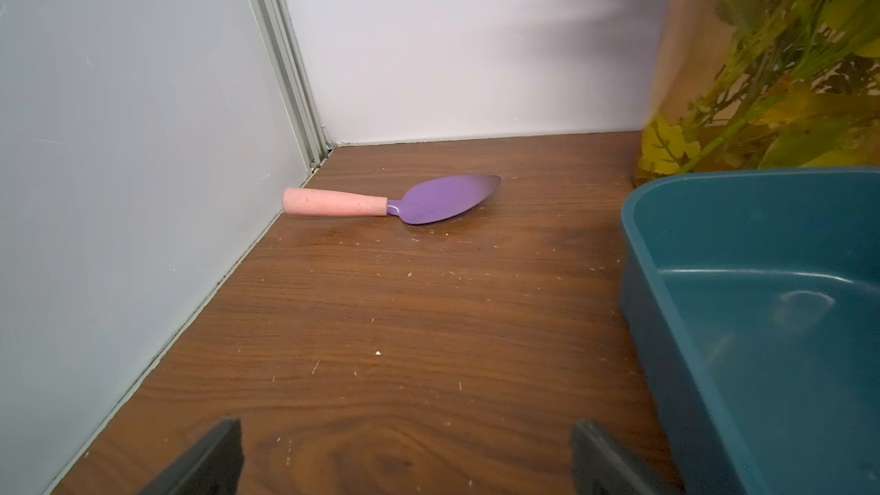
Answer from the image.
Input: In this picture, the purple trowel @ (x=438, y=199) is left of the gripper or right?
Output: right
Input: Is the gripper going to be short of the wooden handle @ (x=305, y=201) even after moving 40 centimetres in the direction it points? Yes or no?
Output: no
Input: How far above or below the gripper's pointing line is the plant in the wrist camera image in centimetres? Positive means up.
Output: 5.8
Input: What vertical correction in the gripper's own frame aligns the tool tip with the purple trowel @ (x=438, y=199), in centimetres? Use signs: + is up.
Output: -3.6
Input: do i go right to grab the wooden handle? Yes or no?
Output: no
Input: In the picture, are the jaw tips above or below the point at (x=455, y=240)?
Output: below
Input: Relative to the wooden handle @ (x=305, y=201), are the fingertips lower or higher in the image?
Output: lower
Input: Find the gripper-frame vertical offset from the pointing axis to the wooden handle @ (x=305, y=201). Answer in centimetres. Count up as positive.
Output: -4.1
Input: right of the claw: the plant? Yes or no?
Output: yes
